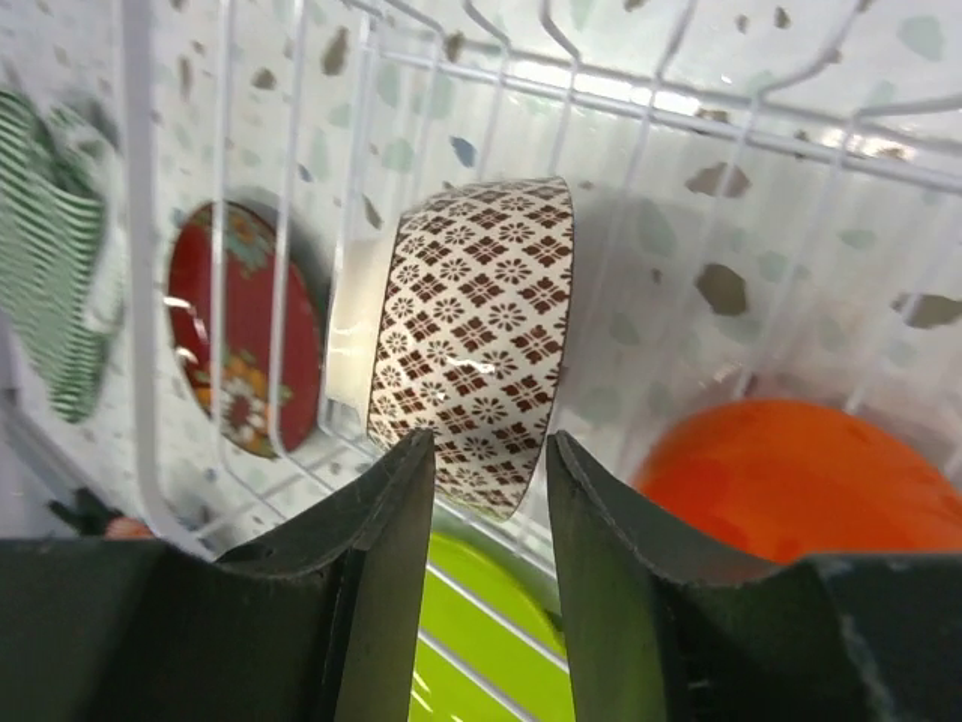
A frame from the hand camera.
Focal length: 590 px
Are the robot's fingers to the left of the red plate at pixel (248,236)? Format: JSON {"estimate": false}
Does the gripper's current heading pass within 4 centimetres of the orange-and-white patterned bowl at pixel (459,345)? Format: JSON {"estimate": true}
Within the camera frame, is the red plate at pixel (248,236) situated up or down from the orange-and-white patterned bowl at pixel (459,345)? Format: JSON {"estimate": "up"}
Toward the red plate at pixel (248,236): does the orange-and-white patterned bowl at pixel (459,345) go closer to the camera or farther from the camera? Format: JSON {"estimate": "farther"}
